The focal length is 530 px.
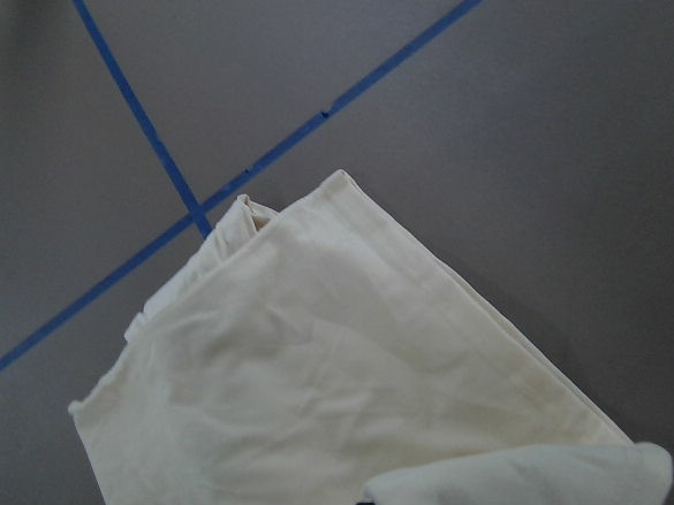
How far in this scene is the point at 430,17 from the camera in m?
0.40

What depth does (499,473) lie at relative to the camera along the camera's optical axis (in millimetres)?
262

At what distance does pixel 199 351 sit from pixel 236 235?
85 mm

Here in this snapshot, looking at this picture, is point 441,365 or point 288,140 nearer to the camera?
point 441,365

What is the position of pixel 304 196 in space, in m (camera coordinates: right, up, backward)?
(-0.024, 0.042, -0.396)

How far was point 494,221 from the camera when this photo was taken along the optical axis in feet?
1.13

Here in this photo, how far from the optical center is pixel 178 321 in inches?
14.82

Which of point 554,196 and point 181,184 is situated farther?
point 181,184

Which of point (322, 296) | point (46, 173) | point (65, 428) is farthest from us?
point (46, 173)

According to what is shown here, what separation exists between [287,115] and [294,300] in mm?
150

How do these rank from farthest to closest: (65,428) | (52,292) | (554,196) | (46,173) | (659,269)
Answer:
(46,173) > (52,292) > (65,428) > (554,196) > (659,269)

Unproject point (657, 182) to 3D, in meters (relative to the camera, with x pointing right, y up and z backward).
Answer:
(0.194, 0.043, -0.319)

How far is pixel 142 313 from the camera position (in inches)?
15.23

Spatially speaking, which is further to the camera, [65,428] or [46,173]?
[46,173]

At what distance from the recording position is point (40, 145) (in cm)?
49.7

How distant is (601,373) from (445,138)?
18.0 centimetres

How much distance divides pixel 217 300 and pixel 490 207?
0.20m

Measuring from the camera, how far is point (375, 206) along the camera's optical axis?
373 mm

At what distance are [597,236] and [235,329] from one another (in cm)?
24.1

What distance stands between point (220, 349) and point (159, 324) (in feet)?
0.17

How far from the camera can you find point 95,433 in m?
0.38

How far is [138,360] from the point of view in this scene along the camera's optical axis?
381 mm

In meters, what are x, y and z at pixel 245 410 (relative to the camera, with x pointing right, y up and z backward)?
(-0.059, -0.102, -0.347)
